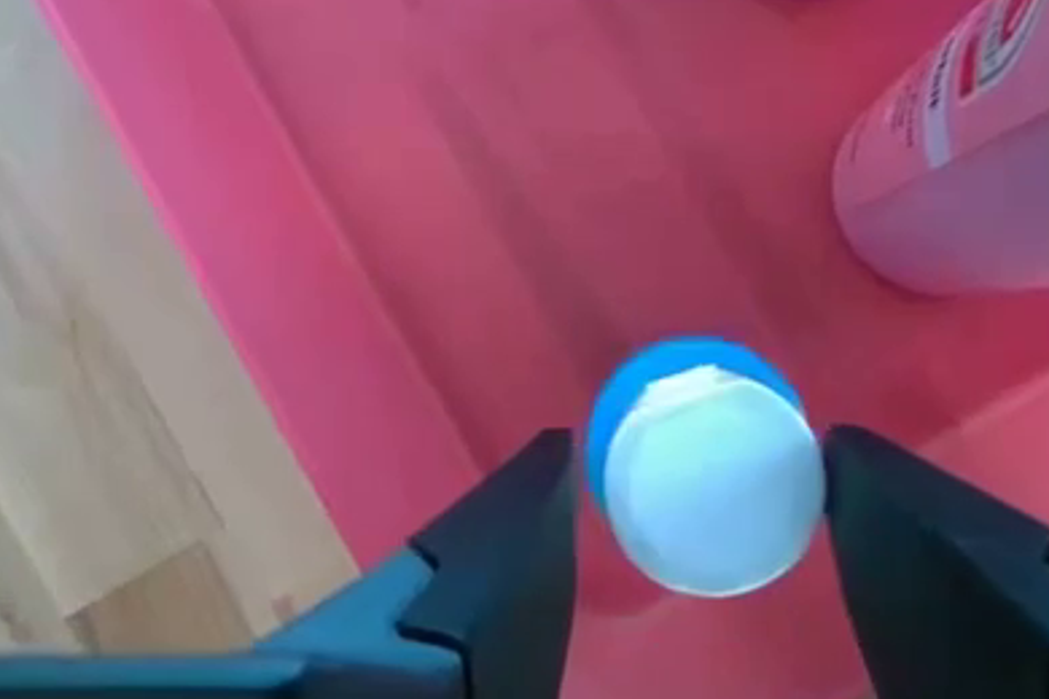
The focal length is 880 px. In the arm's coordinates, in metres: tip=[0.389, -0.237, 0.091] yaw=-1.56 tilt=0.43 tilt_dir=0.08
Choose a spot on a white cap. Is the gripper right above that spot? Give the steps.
White cap: at (695, 471)
Spot straight below the gripper: (718, 456)
Gap right in the image ≈ -0.003 m
Gap up in the image ≈ -0.001 m
Image right, in the arm's axes = (cos(yaw), sin(yaw)) = (cos(-1.56), sin(-1.56)) = (0.011, -1.000)
Image up, in the arm's axes = (-sin(yaw), cos(yaw)) = (1.000, 0.011)
Move = gap right * image right + gap up * image up = -0.003 * (0.011, -1.000) + (-0.001) * (1.000, 0.011) = (-0.001, 0.003) m
Goal = tip + move = (0.389, -0.237) + (-0.001, 0.003) = (0.388, -0.234) m
Length of the move = sqrt((-0.001)^2 + 0.003^2) = 0.003 m
Lined up (within 0.02 m)? 0.003 < 0.02, so yes
